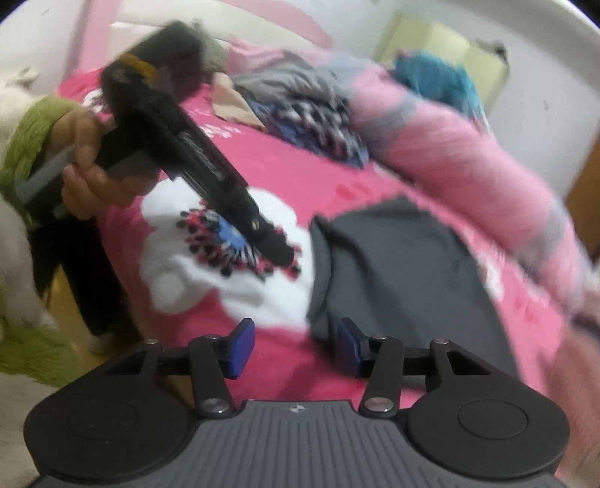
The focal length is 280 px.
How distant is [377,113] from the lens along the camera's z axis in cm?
73.8

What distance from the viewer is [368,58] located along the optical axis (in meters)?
1.868

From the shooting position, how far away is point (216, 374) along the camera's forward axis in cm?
7.1

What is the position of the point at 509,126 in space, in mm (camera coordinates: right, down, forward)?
(1834, -1143, 1720)

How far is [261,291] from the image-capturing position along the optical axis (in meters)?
0.225

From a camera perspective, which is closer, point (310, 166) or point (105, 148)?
point (105, 148)

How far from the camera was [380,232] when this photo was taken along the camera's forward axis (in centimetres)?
39.1

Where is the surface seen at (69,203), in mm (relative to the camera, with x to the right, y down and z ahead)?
(-161, -39, 147)

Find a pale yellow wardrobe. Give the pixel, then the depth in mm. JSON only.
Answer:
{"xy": [443, 48], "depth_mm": 1557}

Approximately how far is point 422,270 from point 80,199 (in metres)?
0.390

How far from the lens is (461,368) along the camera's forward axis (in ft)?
0.234

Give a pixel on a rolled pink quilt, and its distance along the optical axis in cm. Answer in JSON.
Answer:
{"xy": [449, 150], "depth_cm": 68.0}

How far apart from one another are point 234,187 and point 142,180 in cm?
7.2

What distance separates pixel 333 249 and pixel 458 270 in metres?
0.257

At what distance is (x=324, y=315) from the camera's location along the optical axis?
224mm

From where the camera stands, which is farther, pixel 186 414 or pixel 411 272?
pixel 411 272

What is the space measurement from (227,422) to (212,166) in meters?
0.129

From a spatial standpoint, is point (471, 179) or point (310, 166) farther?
point (471, 179)

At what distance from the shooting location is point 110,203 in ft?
0.532
